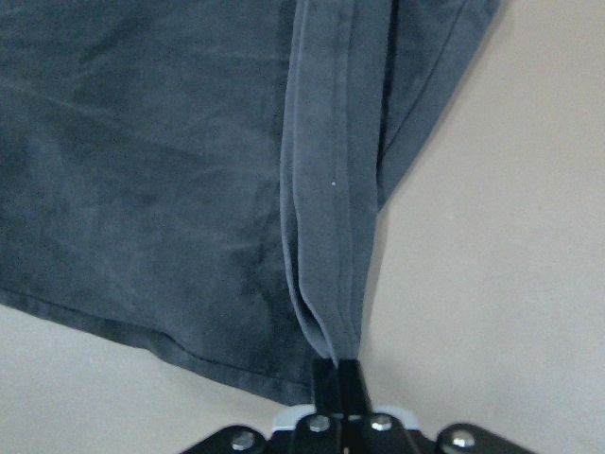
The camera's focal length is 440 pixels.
I need to know: is the spot at [283, 335] over 240 mm from the camera? Answer yes or no.
no

How far away from the viewer does the spot at [77, 335] sit?
approx. 189 mm

Range to the spot at [384, 43]?
approx. 204 mm

How far back from the lens is the spot at [477, 17]?
approx. 212 mm

